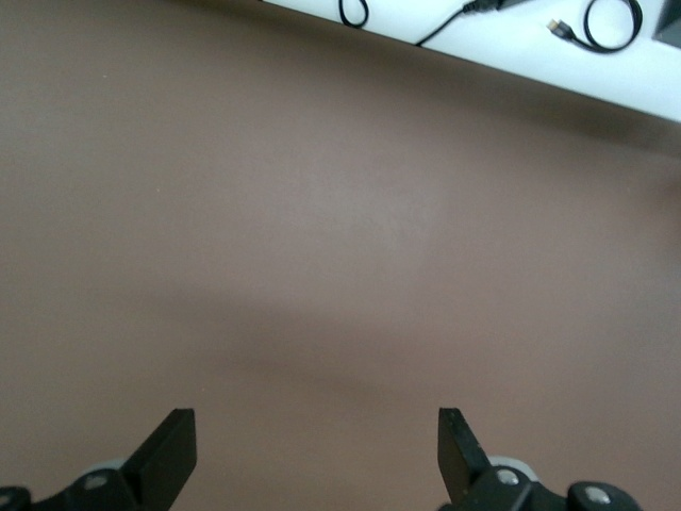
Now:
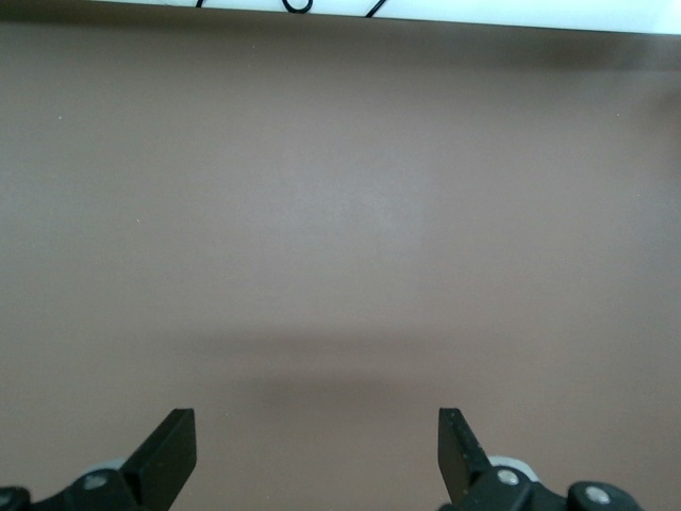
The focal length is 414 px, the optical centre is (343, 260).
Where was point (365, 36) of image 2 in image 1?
[409, 64]
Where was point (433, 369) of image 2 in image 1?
[404, 389]
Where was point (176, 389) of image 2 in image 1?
[160, 355]
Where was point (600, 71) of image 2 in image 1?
[620, 146]
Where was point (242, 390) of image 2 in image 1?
[222, 370]
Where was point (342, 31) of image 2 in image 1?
[389, 53]
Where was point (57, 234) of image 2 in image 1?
[79, 186]
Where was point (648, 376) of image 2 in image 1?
[600, 436]
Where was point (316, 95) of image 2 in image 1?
[352, 109]
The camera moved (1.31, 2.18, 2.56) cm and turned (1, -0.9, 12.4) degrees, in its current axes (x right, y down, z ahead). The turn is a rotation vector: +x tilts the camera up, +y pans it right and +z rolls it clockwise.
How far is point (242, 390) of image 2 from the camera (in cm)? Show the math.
Same point in image 1: (222, 370)
Lens distortion: small
With the camera's turn undone = (222, 370) rotated by (-1, 0.9, -12.4) degrees = (256, 400)
Disparity in x = 256 - 242 = 14 px
Pixels from centre = 256 - 343 = -87 px
Depth = (focal length × move right - pixels from centre × move ahead) / disparity = (414 × 1.31 - (-87) × 2.56) / 14 = (542.34 - (-222.72)) / 14 = 765.06 / 14 = 54.6 cm
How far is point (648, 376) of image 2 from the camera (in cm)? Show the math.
Same point in image 1: (600, 436)
Lens distortion: small
With the camera's turn undone = (600, 436) rotated by (-1, 0.9, -12.4) degrees = (644, 385)
Disparity in y = 385 - 376 = 9 px, too small to triangulate
Depth by eye ≈ 57.1 cm
